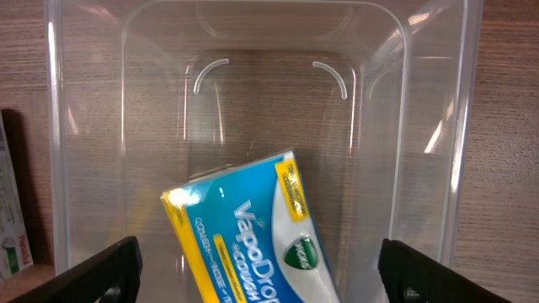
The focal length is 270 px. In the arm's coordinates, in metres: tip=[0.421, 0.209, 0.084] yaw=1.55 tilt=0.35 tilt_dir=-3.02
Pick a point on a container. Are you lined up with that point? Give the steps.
Container: pixel (199, 84)
Going straight down, the gripper lands at: (272, 203)
Offset right in the picture ≈ -0.053 m
Offset up in the picture ≈ 0.071 m
Picture right, in the arm's axes = (cos(yaw), sin(yaw)) = (cos(1.55), sin(1.55)) = (0.021, 1.000)
Picture up, in the arm's axes = (-sin(yaw), cos(yaw)) = (-1.000, 0.021)
Move = offset right * picture right + offset up * picture up = -0.053 * (0.021, 1.000) + 0.071 * (-1.000, 0.021) = (-0.072, -0.052) m
New position = tip + move = (0.421, 0.209) + (-0.072, -0.052) = (0.349, 0.157) m
Length of the move = sqrt((-0.072)^2 + (-0.052)^2) = 0.089 m
Lined up (within 0.02 m)? 0.089 >= 0.02, so no
